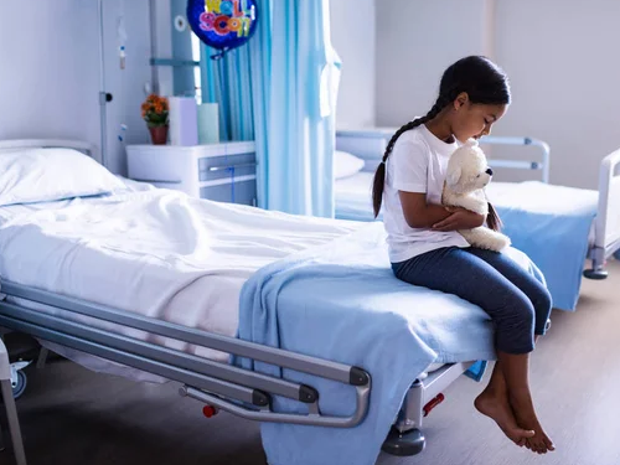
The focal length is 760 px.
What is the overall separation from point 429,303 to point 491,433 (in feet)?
2.69

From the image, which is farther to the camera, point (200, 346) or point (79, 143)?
point (79, 143)

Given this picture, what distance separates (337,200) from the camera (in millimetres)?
3953

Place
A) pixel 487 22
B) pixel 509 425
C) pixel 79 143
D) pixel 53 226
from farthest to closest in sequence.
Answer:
pixel 487 22 > pixel 79 143 > pixel 53 226 > pixel 509 425

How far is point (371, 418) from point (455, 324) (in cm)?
30

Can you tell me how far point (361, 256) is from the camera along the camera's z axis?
2268 millimetres

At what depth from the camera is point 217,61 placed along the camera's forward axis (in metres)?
4.05

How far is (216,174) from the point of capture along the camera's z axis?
12.4 ft

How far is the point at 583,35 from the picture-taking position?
16.1 ft

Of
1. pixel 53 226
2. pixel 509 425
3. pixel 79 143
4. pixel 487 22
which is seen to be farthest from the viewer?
pixel 487 22

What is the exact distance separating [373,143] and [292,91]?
116cm

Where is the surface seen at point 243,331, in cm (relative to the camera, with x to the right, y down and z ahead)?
(-16, 25, 189)

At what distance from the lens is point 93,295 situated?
224cm

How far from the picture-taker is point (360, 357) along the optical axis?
1.72 meters

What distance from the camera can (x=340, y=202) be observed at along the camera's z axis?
394 centimetres

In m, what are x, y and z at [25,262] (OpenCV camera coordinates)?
(-0.92, 0.10, 2.47)

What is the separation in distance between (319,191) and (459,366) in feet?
6.41

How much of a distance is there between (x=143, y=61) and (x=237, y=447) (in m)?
2.32

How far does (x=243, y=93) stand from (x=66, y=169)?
3.95 ft

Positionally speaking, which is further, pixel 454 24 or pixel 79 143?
pixel 454 24

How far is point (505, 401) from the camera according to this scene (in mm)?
1890

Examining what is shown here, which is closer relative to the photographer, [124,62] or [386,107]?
[124,62]

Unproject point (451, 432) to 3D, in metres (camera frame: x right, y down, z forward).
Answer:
(0.45, 0.64, 2.44)
